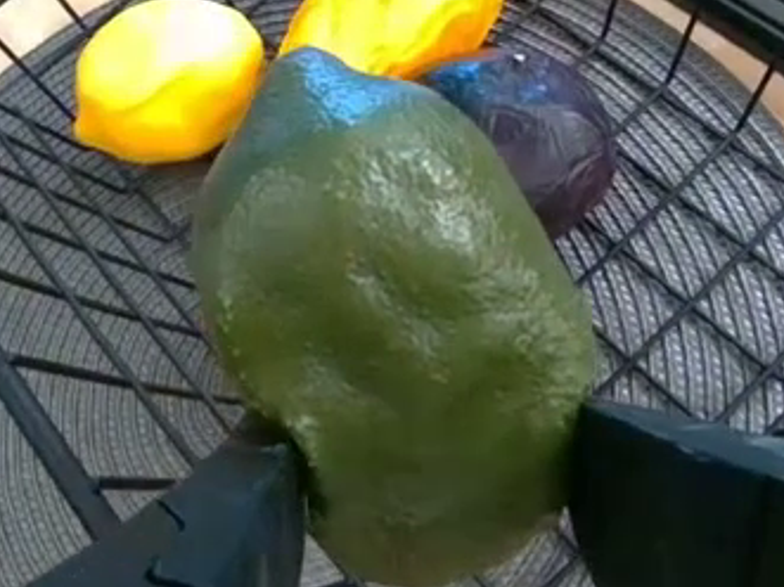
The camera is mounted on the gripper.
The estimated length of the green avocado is 71 mm.
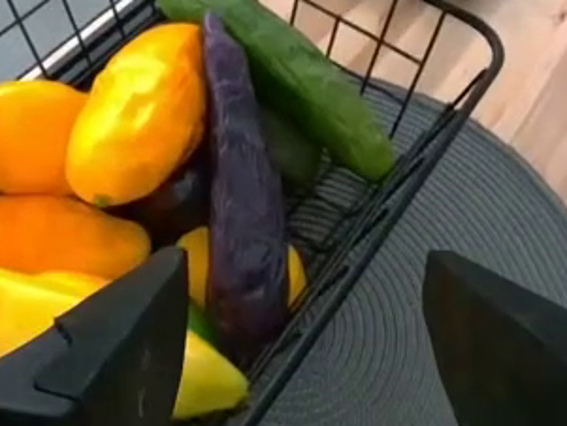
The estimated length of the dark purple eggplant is 143 mm.
